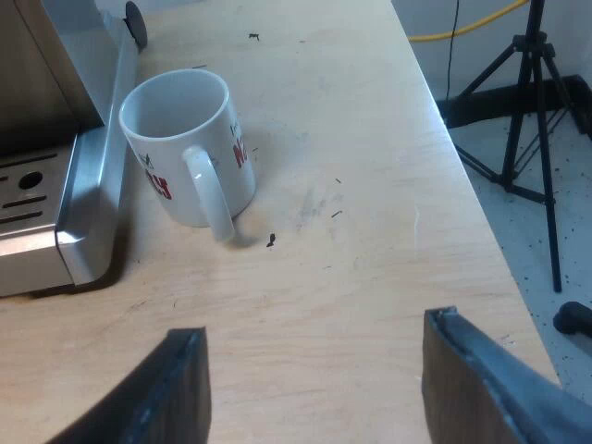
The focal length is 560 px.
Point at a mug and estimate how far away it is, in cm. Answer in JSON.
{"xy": [185, 148], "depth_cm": 39.6}
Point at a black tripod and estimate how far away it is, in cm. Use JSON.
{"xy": [534, 46], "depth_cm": 109.7}
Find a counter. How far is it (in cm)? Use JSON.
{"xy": [370, 259], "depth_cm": 41.8}
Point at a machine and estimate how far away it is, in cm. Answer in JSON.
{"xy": [55, 222], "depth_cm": 40.4}
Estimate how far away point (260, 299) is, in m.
0.409
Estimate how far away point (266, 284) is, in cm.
41.7
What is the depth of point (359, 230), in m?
0.438
